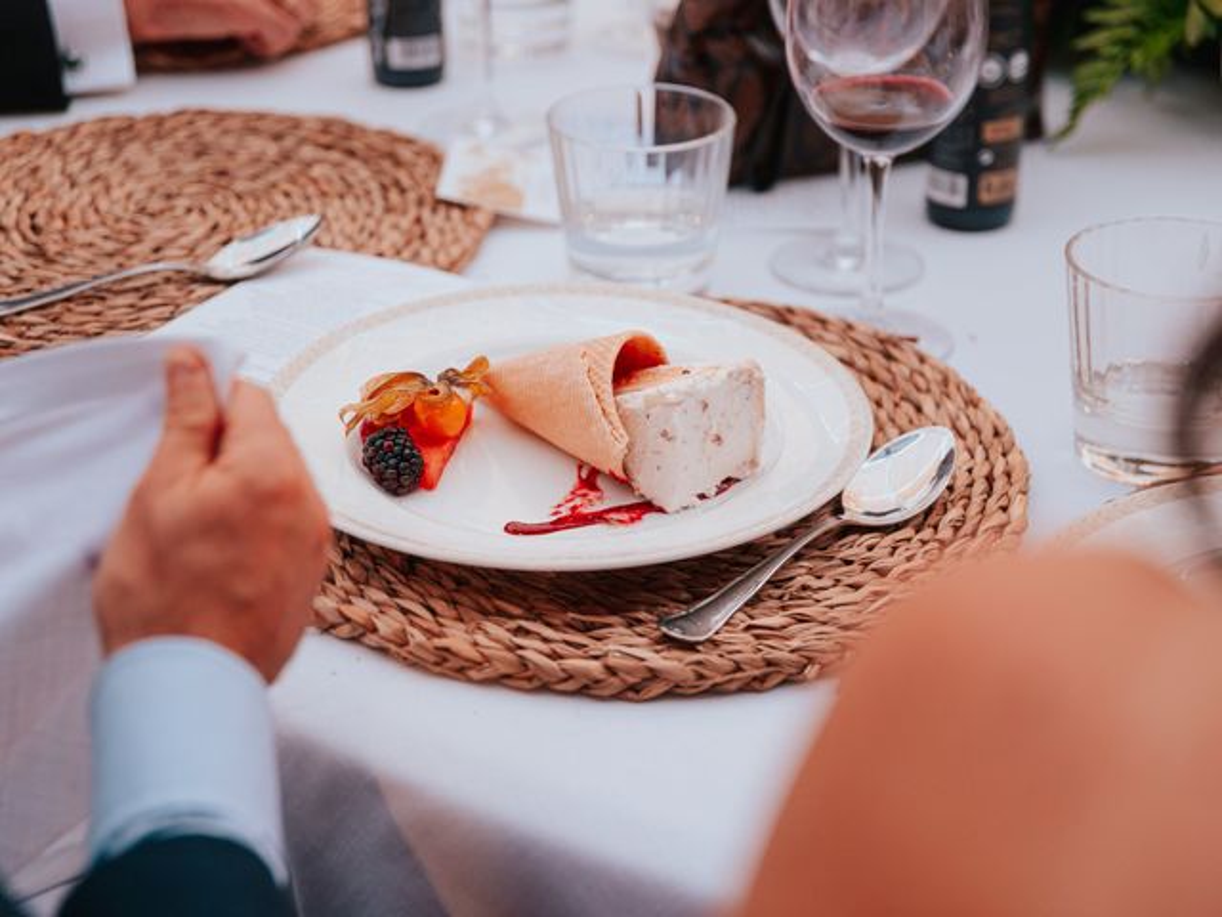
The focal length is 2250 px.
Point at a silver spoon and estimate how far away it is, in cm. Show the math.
Pixel: (862, 503)
Edge pixels: (674, 637), (953, 438)
Apparent size = √((953 − 674)² + (637 − 438)²) = 343 px
True size ≈ 15.3 cm
Distance from the camera = focal length × true size / apparent size = 2250 × 15.3 / 343 = 100.4 cm
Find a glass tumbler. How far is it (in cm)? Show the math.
Pixel: (642, 182)
Edge pixels: (632, 86), (652, 285)
Apparent size = √((652 − 632)² + (285 − 86)²) = 200 px
True size ≈ 10.8 cm
Distance from the camera = focal length × true size / apparent size = 2250 × 10.8 / 200 = 121.5 cm
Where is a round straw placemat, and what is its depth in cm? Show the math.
Pixel: (631, 600)
Edge pixels: (327, 629), (1026, 469)
Apparent size = √((1026 − 327)² + (629 − 469)²) = 717 px
True size ≈ 30.3 cm
Distance from the camera = focal length × true size / apparent size = 2250 × 30.3 / 717 = 95.1 cm
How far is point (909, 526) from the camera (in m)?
1.00
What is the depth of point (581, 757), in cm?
87.8
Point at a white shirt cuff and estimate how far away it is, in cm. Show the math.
Pixel: (184, 749)
Edge pixels: (136, 644), (281, 883)
Apparent size = √((281 − 136)² + (883 − 644)²) = 280 px
True size ≈ 9.3 cm
Distance from the camera = focal length × true size / apparent size = 2250 × 9.3 / 280 = 74.7 cm
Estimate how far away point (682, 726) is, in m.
0.89
